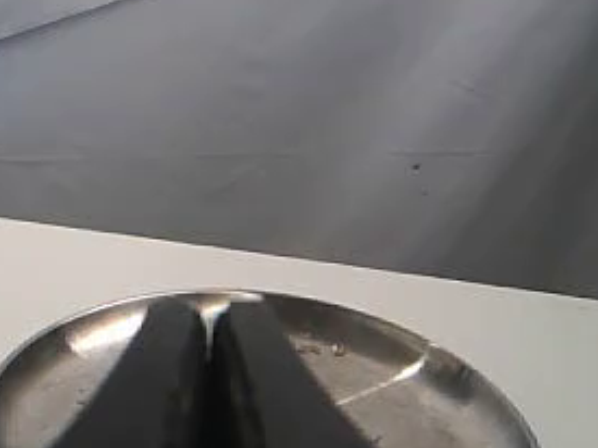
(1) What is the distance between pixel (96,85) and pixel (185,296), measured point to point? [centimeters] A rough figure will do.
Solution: 64
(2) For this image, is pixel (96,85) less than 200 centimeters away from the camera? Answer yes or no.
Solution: yes
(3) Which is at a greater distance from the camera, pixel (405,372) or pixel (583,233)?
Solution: pixel (583,233)
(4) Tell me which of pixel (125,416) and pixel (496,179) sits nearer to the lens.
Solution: pixel (125,416)
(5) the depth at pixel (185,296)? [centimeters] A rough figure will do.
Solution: 63
